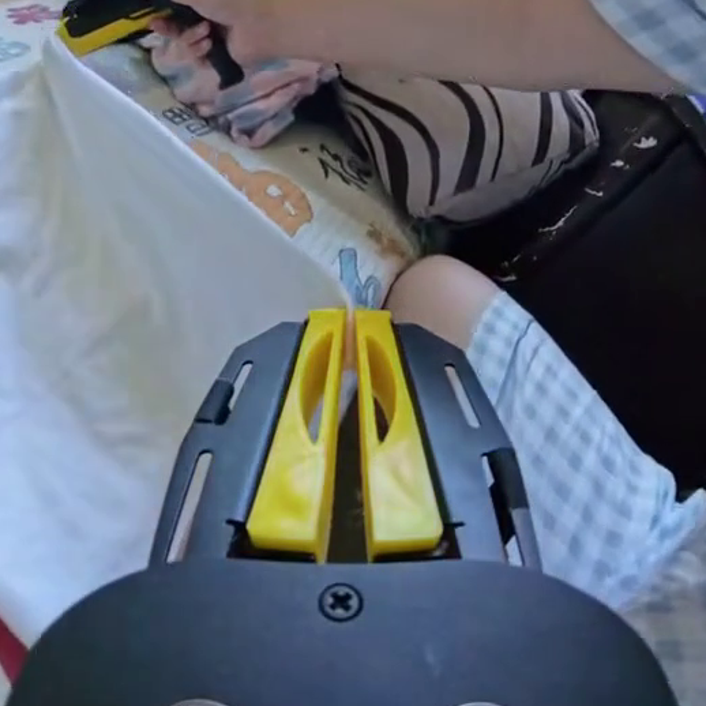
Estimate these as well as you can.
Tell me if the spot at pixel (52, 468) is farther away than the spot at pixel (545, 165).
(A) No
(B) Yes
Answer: (A)
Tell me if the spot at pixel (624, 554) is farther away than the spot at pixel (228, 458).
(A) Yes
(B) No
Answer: (A)
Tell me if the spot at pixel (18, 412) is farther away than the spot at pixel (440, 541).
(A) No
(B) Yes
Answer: (B)
